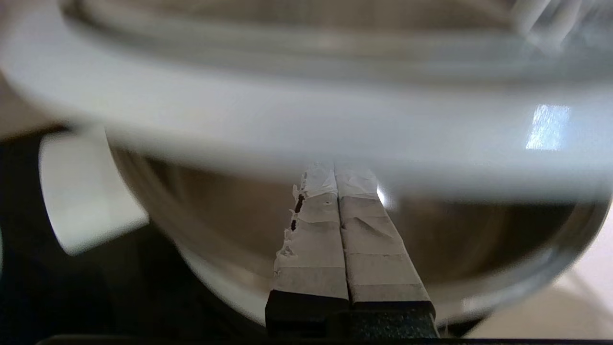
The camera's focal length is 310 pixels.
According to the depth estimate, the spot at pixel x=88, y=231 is 16.2 centimeters from the camera.
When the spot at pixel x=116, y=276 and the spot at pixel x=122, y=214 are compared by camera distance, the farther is the spot at pixel x=116, y=276.
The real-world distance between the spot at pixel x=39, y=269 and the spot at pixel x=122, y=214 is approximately 11.6 centimeters.
